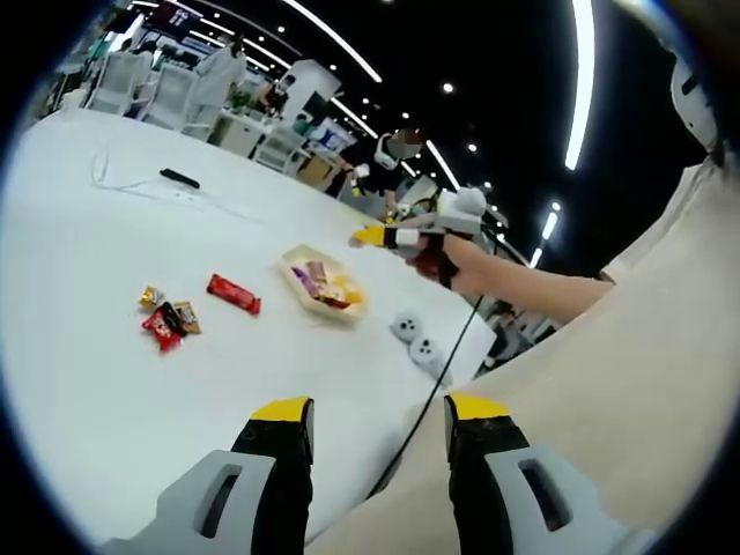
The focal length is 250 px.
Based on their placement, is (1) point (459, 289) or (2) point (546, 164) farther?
(2) point (546, 164)

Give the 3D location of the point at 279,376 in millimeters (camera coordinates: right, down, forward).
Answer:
(-117, 115, 270)

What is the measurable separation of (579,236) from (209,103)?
5.500m

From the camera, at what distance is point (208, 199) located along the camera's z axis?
1.468 ft

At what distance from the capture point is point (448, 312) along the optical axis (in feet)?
3.498

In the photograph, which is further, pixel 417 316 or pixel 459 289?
pixel 417 316

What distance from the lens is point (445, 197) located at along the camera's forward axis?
34.5 centimetres

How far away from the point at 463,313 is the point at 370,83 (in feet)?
17.378

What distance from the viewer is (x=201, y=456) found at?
0.131m

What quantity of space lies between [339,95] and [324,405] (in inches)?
246.47

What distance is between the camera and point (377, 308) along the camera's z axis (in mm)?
615

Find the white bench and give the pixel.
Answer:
[94,232]

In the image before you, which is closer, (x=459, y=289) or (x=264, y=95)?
(x=459, y=289)

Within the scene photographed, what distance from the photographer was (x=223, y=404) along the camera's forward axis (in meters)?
0.190

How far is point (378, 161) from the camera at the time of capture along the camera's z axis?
1.429 metres

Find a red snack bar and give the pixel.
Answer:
(234, 294)

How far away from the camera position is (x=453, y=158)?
15.620 ft

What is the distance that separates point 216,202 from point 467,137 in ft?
15.820

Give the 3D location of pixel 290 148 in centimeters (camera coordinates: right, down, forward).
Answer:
(-104.9, -167.6, 261.3)

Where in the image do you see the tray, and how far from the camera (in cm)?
[289, 267], 42.7 cm
